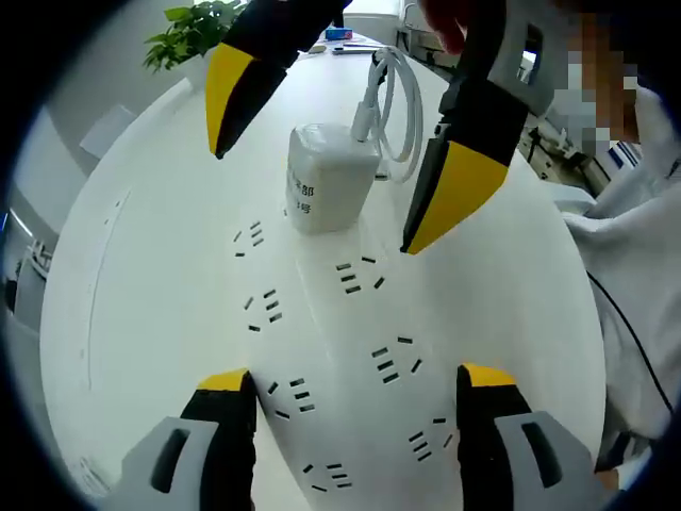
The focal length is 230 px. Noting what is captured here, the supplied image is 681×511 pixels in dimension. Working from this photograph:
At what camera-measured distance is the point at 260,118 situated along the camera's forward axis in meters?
0.243

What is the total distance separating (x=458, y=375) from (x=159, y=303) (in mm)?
219

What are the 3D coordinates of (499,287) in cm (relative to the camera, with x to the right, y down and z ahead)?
(10.7, 1.7, 13.6)

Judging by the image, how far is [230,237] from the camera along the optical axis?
158mm

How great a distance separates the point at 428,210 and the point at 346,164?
40 mm

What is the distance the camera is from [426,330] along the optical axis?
0.126 metres

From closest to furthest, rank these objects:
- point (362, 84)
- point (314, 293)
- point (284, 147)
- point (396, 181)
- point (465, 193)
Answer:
1. point (465, 193)
2. point (314, 293)
3. point (396, 181)
4. point (284, 147)
5. point (362, 84)

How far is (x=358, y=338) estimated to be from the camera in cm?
10.5

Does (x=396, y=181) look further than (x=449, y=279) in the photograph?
Yes

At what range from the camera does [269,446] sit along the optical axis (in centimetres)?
9.4

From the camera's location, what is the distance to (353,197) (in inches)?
4.25

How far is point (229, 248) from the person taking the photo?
15.3 centimetres

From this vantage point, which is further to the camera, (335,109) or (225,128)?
(335,109)

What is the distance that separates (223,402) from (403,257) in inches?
5.21

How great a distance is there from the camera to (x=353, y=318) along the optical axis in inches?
4.31

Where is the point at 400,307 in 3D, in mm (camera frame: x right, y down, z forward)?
(26, 22, 113)

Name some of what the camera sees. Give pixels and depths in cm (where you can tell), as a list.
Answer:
- white desk [137,277]
- power strip [341,350]: 10.2 cm
- charger [330,176]: 9.1 cm

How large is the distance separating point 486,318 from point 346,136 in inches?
5.39
